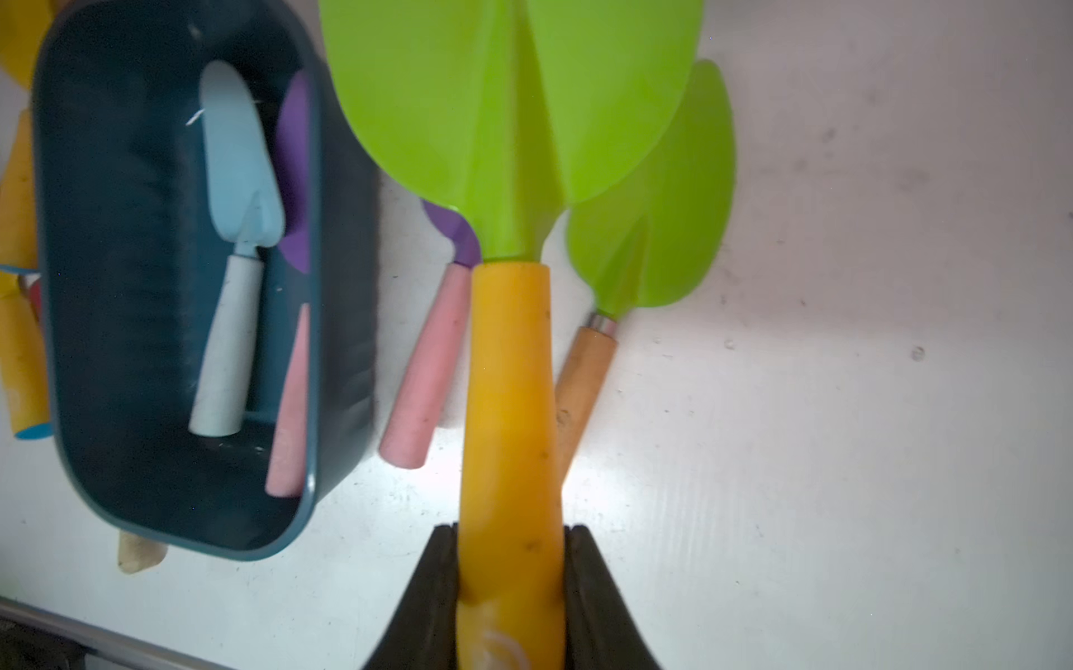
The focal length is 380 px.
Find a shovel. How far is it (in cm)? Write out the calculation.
Location: (646, 231)
Endpoints: (568, 224), (678, 300)
Apparent span = sqrt((678 - 568)^2 + (300 - 224)^2) = 134 px
Real span ≈ 6.7 cm
Distance from the camera = focal length * real span / apparent span = 380 * 6.7 / 134 = 19.0 cm
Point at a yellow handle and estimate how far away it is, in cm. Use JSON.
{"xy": [512, 617], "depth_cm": 6.5}
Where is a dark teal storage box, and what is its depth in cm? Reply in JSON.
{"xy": [136, 252], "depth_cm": 23.3}
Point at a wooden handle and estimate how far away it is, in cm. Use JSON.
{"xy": [594, 347], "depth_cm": 18.5}
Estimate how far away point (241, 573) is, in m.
0.27
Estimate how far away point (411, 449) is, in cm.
19.5
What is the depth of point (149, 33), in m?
0.19
